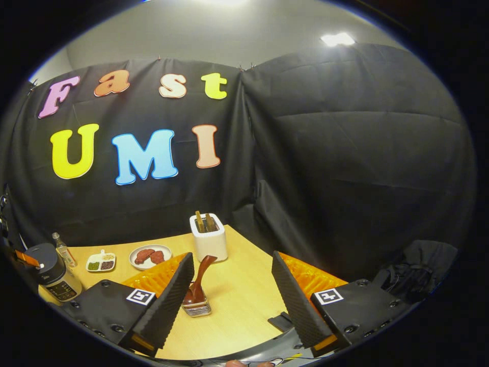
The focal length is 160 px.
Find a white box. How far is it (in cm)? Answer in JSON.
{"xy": [210, 241], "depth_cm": 53.7}
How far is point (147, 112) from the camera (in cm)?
74.5
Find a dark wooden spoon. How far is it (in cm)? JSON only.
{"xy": [194, 297], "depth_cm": 31.7}
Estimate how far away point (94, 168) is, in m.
0.614
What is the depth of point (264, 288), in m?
0.412
